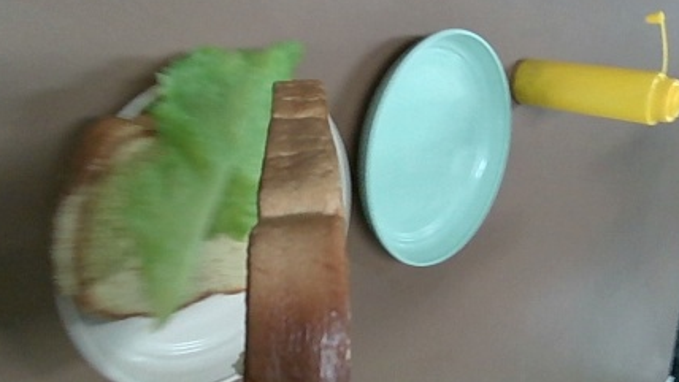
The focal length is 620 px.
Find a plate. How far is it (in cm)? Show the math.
Position in the image: (438, 119)
Opposite edges: (412, 263), (459, 28)
Size in pixels = sqrt((459 - 412)**2 + (263 - 28)**2) = 240 px
Physical size ~ 20.3 cm
Depth = focal length * physical size / size in pixels = 620 * 20.3 / 240 = 52.4 cm
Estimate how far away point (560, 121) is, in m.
0.742
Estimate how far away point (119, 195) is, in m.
0.287
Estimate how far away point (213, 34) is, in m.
0.367
